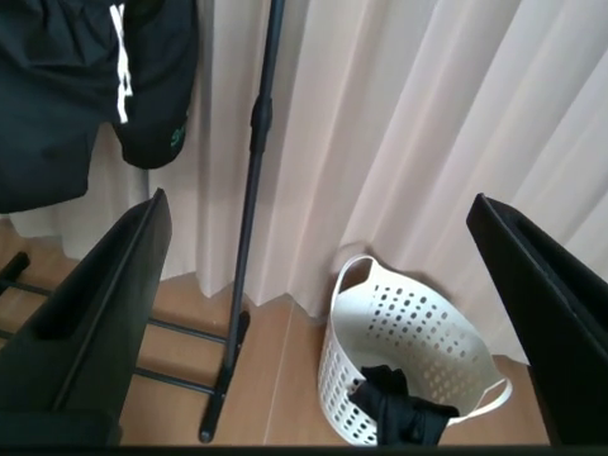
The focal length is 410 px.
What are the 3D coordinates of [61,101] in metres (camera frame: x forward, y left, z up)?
(0.598, 0.363, 0.189)

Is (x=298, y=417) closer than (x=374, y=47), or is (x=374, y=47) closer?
(x=374, y=47)

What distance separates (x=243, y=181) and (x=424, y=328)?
69.3 cm

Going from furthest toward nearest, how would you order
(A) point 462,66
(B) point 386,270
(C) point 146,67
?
(B) point 386,270, (A) point 462,66, (C) point 146,67

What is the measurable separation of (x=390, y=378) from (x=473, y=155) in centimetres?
73.2

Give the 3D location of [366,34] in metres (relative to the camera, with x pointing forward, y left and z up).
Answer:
(0.881, -0.134, 0.414)

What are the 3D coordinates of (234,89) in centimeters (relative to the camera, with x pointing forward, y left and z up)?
(95.5, 16.2, 32.4)

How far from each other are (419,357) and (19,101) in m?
1.195

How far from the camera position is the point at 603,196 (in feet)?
3.260

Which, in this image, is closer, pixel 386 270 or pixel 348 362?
pixel 348 362

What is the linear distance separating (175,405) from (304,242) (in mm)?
600

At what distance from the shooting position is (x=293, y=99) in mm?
913

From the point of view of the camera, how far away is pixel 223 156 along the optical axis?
1.055 metres

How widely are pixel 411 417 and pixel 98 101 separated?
863 mm

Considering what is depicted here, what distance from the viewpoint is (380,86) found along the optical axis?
2.991 feet

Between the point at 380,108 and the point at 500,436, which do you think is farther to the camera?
the point at 500,436

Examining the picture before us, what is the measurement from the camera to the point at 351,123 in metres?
1.005

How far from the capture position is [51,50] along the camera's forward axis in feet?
1.760

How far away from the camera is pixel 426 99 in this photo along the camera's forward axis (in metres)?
0.917

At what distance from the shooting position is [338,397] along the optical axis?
1.052 metres

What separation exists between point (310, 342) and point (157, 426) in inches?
20.66

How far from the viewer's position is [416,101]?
3.002ft

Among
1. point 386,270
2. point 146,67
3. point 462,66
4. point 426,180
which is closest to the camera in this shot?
point 146,67
